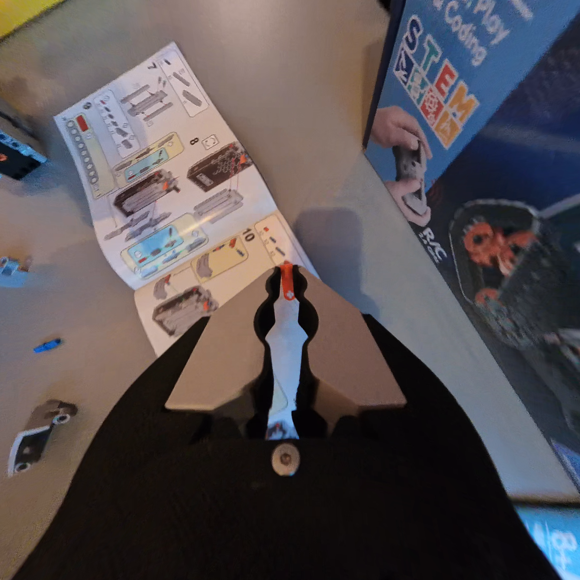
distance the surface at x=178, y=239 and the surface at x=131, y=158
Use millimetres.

86 millimetres

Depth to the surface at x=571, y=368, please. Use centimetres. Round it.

10 centimetres

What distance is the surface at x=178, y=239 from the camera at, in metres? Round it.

0.18 metres

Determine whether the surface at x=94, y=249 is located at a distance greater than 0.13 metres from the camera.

yes

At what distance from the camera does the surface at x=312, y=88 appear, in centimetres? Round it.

20 centimetres

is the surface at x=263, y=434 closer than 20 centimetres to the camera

yes

